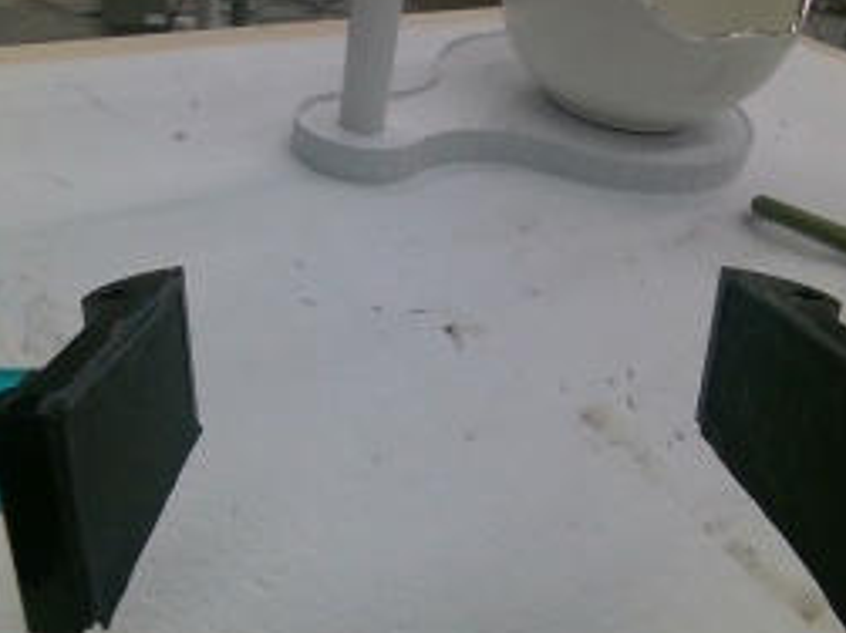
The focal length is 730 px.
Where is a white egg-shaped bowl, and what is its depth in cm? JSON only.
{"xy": [625, 8], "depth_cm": 29.7}
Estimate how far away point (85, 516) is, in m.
0.07
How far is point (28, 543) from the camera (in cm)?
6.9
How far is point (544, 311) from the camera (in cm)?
25.4
